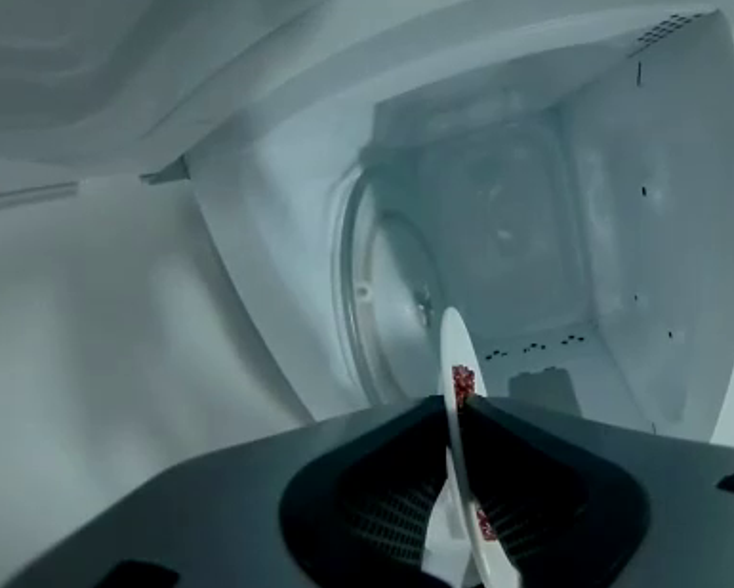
closer: the surface at (517, 222) or the surface at (203, 335) = The surface at (203, 335)
the surface at (584, 375) or the surface at (252, 335) farther away = The surface at (584, 375)
closer to viewer the surface at (586, 443) vs the surface at (408, 407) = The surface at (586, 443)
depth reading for the surface at (694, 420) = 106 mm
Distance (the surface at (584, 375), the surface at (694, 420)) = 151 mm
direct distance the surface at (517, 222)–the surface at (203, 335) = 314 mm
